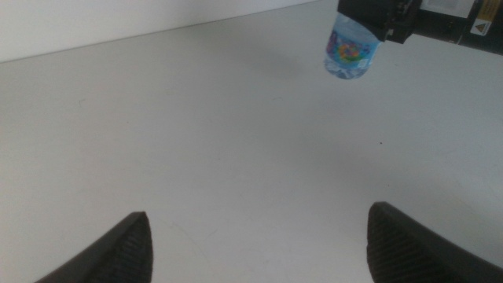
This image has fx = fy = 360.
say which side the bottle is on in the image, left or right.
right
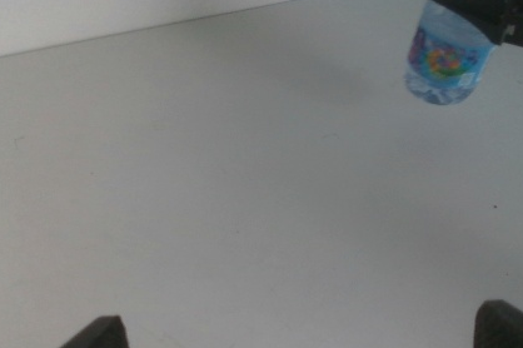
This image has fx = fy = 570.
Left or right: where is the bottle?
right
